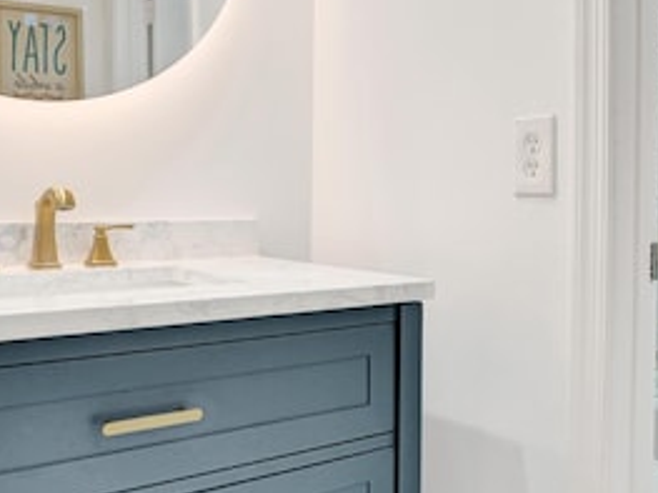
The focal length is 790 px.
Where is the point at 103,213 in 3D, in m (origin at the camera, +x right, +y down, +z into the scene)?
(-0.44, -0.07, 1.55)

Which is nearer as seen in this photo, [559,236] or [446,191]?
[559,236]

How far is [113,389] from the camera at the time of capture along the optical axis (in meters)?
0.98

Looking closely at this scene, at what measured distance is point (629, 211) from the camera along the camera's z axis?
118 cm

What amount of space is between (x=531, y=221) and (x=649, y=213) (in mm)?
185

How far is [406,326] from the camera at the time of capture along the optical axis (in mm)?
1243

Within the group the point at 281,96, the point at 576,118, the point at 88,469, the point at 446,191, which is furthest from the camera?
the point at 281,96

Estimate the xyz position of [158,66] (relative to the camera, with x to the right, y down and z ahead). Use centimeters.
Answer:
(-35, -37, 158)

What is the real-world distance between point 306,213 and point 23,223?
2.04 feet

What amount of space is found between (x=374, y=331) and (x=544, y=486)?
0.39m

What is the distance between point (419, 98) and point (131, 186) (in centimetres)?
60

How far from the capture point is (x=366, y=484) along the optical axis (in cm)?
121

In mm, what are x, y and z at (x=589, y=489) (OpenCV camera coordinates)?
(391, 360, 1227)

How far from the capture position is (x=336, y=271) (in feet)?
4.63

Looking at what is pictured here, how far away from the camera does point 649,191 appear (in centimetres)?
120

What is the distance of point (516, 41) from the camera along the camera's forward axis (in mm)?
1311

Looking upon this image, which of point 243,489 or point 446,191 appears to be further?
point 446,191

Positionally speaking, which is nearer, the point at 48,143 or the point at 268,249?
the point at 48,143

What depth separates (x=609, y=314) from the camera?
1187mm

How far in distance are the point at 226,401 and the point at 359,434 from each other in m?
0.23

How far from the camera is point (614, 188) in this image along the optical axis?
1.17m

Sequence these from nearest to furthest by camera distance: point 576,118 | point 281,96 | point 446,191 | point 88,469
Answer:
1. point 88,469
2. point 576,118
3. point 446,191
4. point 281,96

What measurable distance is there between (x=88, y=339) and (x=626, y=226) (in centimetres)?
78
